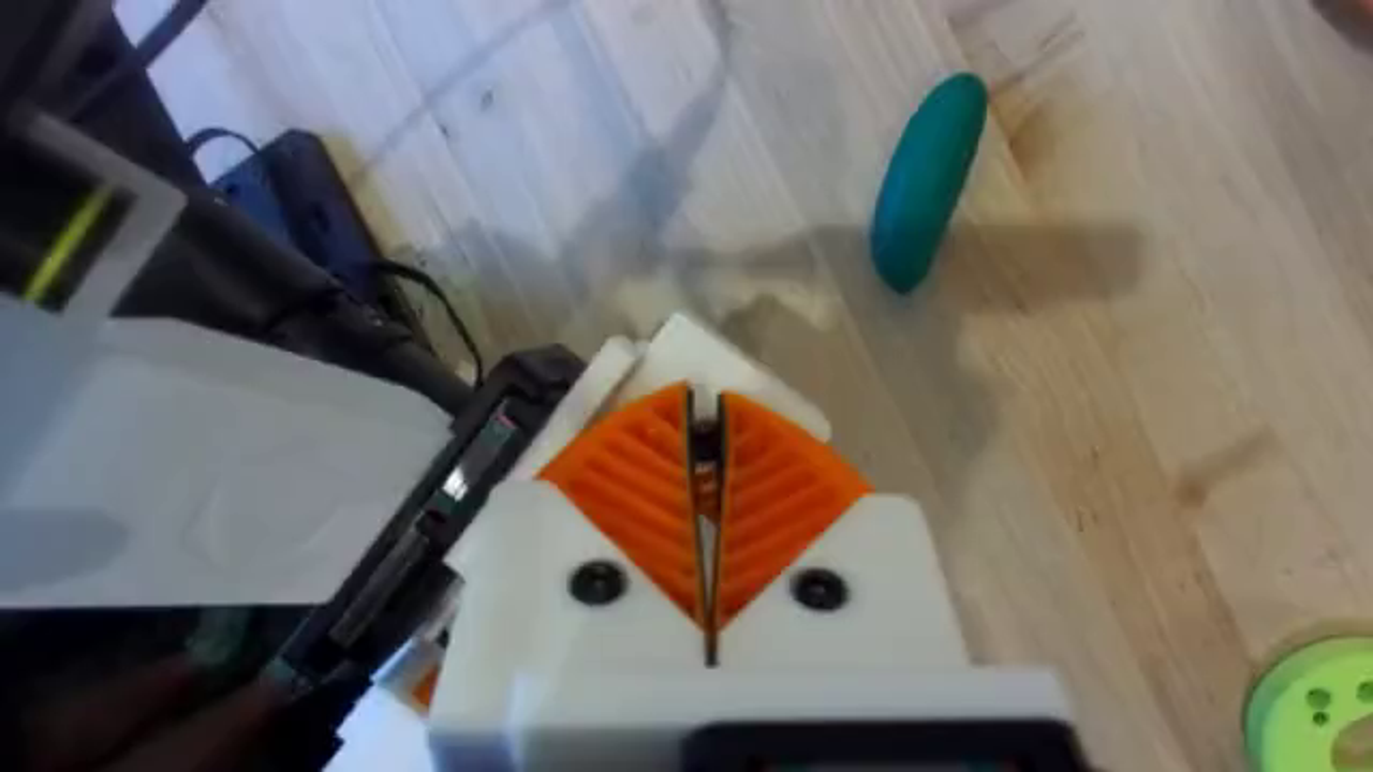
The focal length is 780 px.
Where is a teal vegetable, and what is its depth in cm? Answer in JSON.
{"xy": [927, 183], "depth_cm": 31.8}
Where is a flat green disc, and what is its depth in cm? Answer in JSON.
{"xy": [1314, 698], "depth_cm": 33.6}
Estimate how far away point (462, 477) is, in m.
0.190
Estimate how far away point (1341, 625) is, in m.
0.342
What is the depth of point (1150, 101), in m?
0.327
